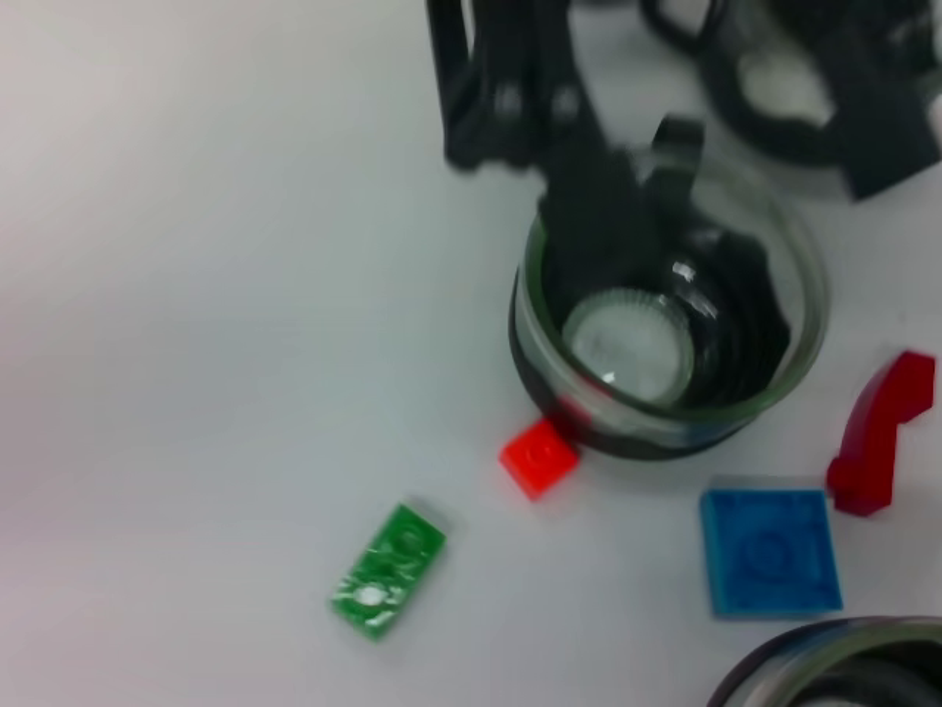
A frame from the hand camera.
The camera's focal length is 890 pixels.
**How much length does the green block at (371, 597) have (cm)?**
Judging from the image, the green block at (371, 597) is about 3.2cm long.

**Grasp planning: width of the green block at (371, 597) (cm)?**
The breadth of the green block at (371, 597) is about 1.7cm.

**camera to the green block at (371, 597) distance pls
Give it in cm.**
The distance from the camera to the green block at (371, 597) comes out to 23.4cm.

